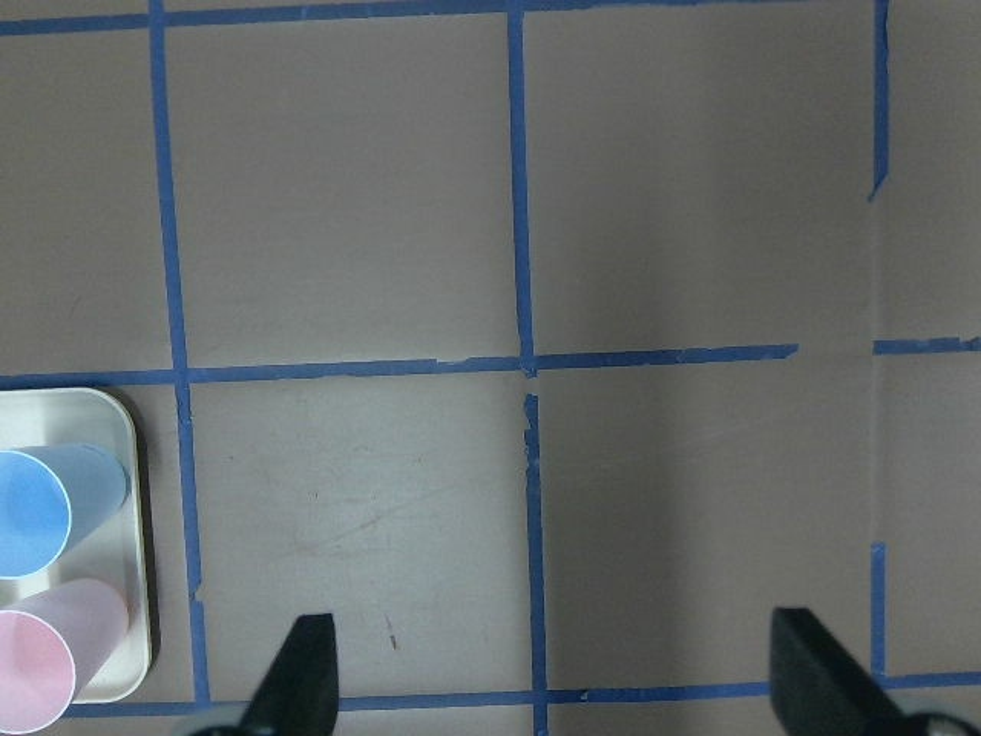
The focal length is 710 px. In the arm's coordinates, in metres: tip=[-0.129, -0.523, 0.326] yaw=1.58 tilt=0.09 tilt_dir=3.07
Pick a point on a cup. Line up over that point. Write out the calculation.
Cup: pixel (49, 514)
Going straight down, the gripper lands at: (514, 439)
Error right in the picture ≈ -0.315 m
Error up in the picture ≈ -0.042 m
Picture right, in the arm's axes = (cos(yaw), sin(yaw)) = (cos(1.58), sin(1.58)) = (-0.009, 1.000)
Picture up, in the arm's axes = (-sin(yaw), cos(yaw)) = (-1.000, -0.009)
Move = error right · picture right + error up · picture up = -0.315 · (-0.009, 1.000) + (-0.042) · (-1.000, -0.009) = (0.045, -0.315) m
New position = tip + move = (-0.129, -0.523) + (0.045, -0.315) = (-0.084, -0.838) m
Distance to move = √(0.045² + (-0.315)²) = 0.318 m
Lined up already (within 0.02 m)? 0.318 ≥ 0.02, so no
